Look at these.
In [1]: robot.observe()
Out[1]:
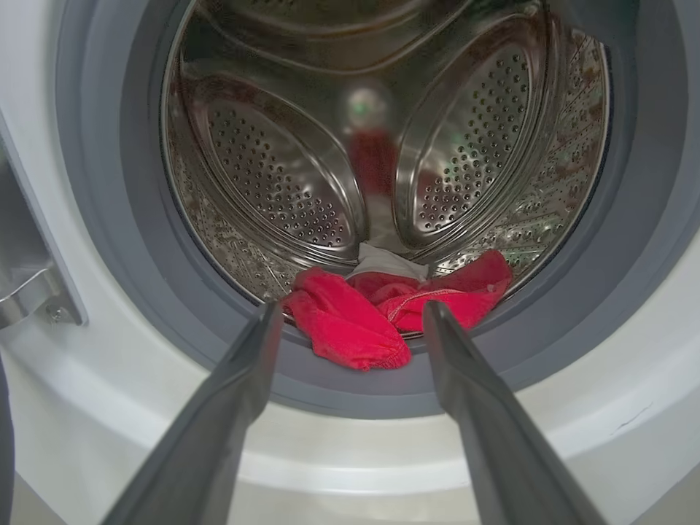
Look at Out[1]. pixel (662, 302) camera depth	8.8 in.
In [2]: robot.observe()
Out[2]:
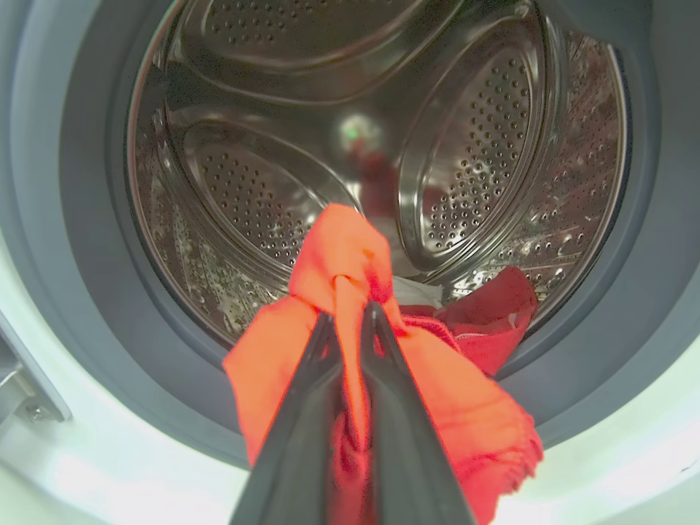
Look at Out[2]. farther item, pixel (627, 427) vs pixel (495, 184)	Pixel (495, 184).
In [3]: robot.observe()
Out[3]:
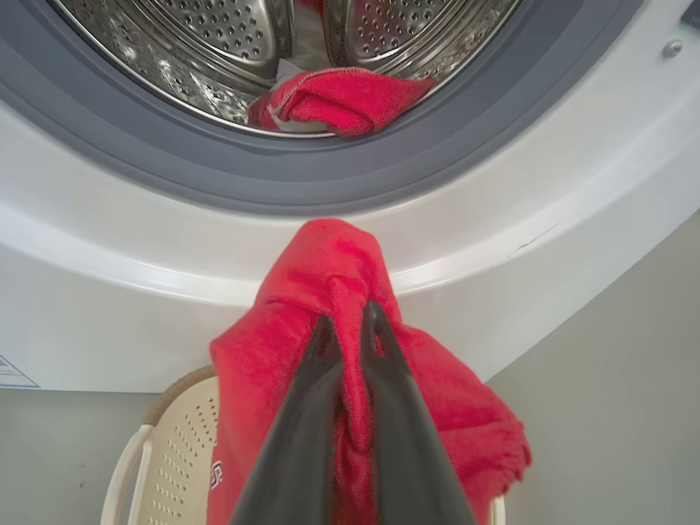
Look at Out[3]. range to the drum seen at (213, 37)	18.7 in.
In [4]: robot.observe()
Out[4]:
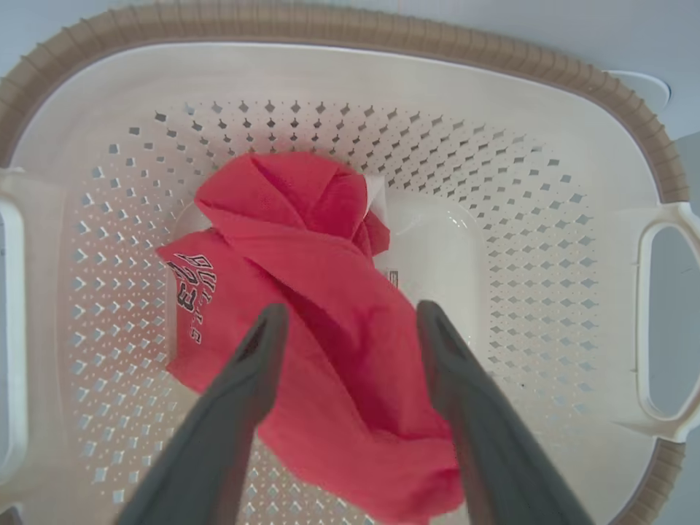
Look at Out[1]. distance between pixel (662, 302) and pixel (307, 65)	18.1 in.
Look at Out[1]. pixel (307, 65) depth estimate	18.7 in.
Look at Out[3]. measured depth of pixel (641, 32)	6.9 in.
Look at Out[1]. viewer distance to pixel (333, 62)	18.5 in.
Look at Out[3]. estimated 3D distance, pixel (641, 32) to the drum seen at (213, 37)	18.8 in.
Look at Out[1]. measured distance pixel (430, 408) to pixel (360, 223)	14.4 in.
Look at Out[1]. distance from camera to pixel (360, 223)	23.1 in.
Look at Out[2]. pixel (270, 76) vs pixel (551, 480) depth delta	7.8 in.
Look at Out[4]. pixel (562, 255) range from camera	7.3 in.
